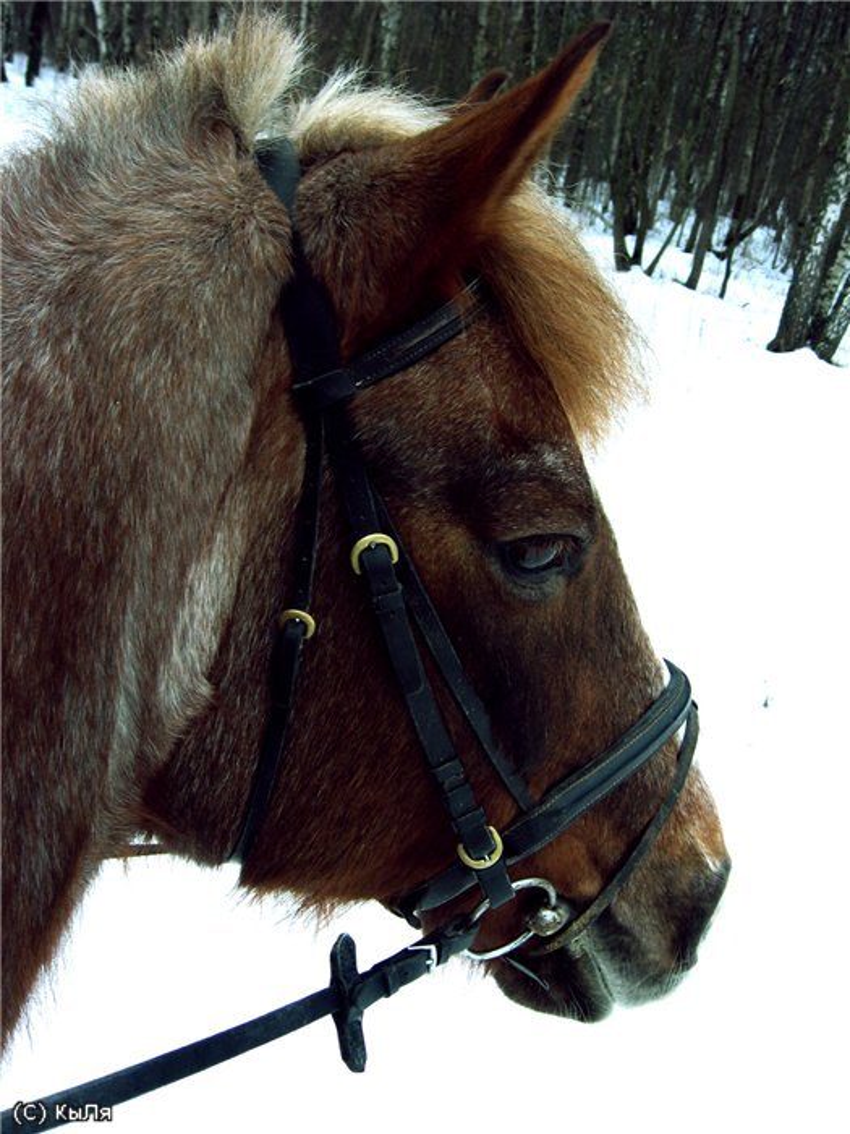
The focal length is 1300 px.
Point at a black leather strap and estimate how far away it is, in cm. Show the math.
Pixel: (569, 797)
Edges: (410, 920), (688, 700)
Size in the image = √((688 − 410)² + (920 − 700)²) = 355 px
Real size ≈ 24.5 cm
Distance from the camera = focal length × real size / size in the image = 1300 × 24.5 / 355 = 89.7 cm
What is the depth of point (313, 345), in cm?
78.1
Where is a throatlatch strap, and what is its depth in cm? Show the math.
Pixel: (285, 647)
Edges: (243, 861), (321, 423)
Size in the image = √((321 − 243)² + (861 − 423)²) = 445 px
Real size ≈ 27.2 cm
Distance from the camera = focal length × real size / size in the image = 1300 × 27.2 / 445 = 79.5 cm
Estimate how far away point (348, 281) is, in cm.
79.0
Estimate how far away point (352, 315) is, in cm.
79.3
